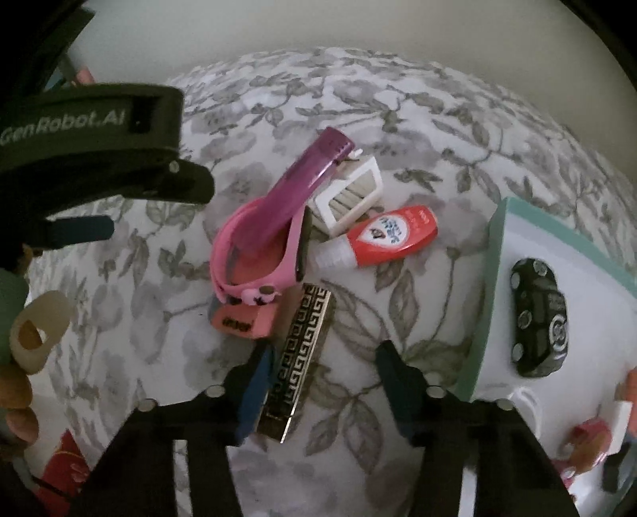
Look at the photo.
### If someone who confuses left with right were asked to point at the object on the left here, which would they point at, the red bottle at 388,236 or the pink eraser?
the red bottle

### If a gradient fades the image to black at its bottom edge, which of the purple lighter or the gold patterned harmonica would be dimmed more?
the gold patterned harmonica

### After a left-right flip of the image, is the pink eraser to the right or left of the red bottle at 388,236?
right

